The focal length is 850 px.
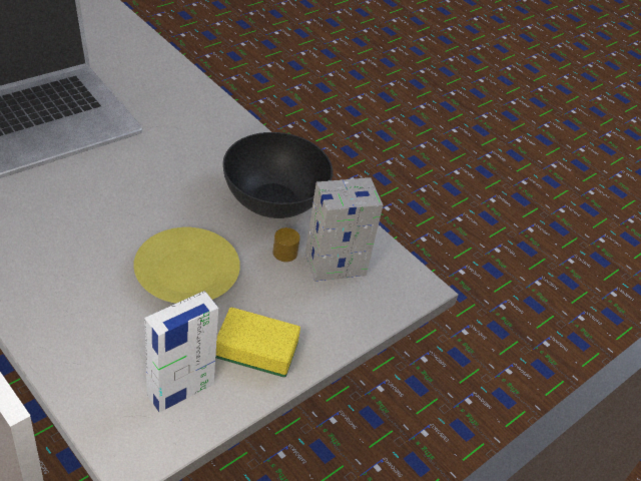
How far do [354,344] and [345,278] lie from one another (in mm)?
136

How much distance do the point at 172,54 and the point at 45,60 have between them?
27.0 cm

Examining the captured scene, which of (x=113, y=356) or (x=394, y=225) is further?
(x=394, y=225)

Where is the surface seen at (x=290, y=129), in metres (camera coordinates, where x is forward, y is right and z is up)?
(2.777, -0.096, 0.360)

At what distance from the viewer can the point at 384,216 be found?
253.7 cm

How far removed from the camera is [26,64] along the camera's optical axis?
163.2 centimetres

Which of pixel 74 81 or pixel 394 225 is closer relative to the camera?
pixel 74 81

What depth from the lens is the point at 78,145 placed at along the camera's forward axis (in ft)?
5.053

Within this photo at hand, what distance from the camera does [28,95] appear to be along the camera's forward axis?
63.87 inches

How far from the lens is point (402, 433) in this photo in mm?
2013

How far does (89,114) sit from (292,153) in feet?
1.302

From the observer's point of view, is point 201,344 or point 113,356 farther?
point 113,356

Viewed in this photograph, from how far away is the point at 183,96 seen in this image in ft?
5.584

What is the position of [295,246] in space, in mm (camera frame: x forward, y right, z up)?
(1399, -40, -9)

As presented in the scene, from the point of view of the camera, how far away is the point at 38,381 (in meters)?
1.196

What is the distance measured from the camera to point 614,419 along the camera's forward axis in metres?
0.823

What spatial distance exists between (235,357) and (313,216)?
26.1 cm

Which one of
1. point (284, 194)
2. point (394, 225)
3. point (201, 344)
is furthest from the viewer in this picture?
point (394, 225)

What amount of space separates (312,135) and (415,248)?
561mm

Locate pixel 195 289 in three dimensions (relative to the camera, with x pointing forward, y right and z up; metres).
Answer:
(1.346, -0.197, -0.077)

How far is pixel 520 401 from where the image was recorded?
2.121 metres

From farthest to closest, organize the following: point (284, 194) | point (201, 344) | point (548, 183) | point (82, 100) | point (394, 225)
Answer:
1. point (548, 183)
2. point (394, 225)
3. point (82, 100)
4. point (284, 194)
5. point (201, 344)

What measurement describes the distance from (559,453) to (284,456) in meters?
1.273
